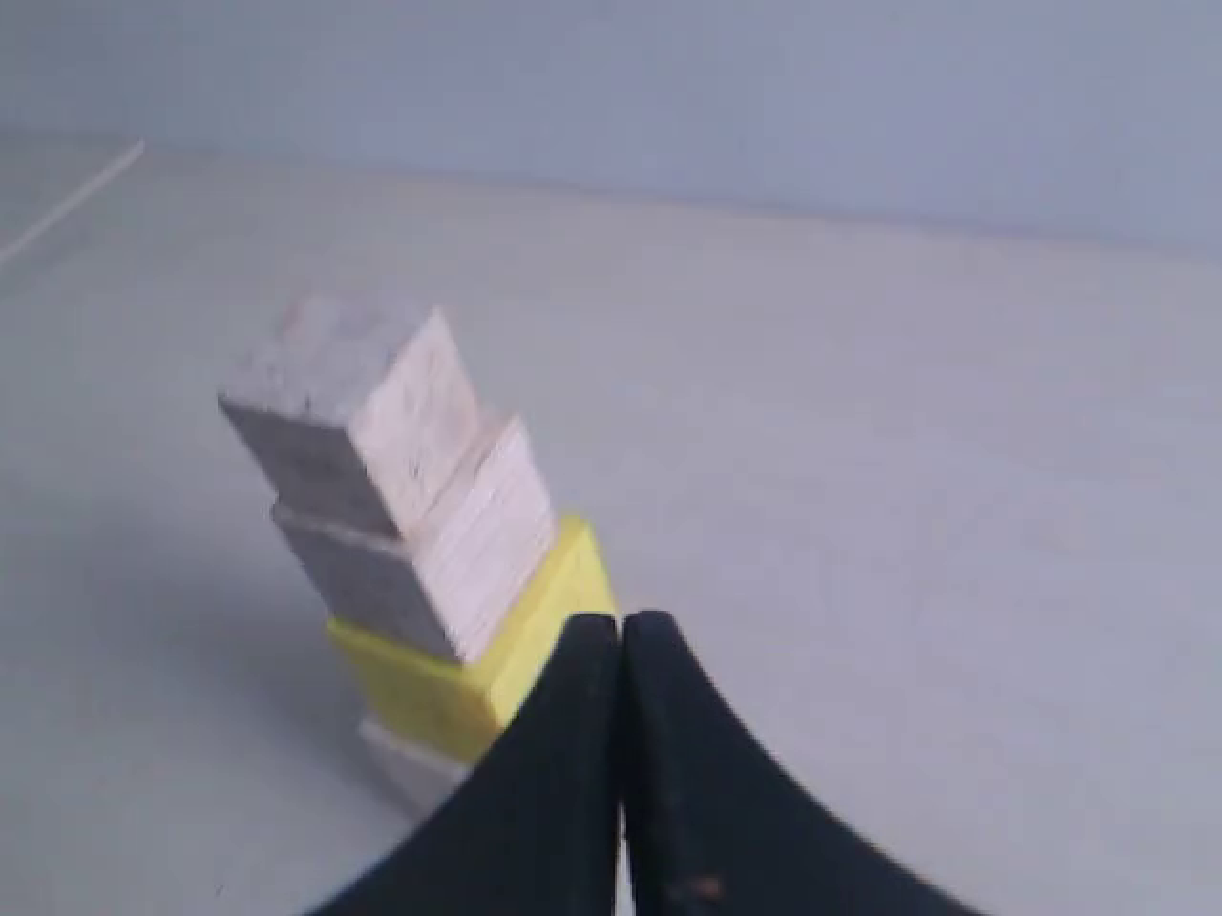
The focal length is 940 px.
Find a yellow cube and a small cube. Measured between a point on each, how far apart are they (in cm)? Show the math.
Yellow cube: at (451, 707), depth ≈ 27.3 cm
Small cube: at (434, 590), depth ≈ 24.2 cm
Difference in the image plane ≈ 3.9 cm
Depth difference = 27.3 − 24.2 = 3.1 cm
Total distance = √(difference in the image plane² + depth difference²) = √(3.9² + 3.1²) = 5.0 cm
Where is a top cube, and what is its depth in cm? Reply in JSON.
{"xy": [354, 409], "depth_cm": 20.6}
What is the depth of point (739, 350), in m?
0.54
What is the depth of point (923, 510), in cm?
44.1
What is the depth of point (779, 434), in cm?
49.1
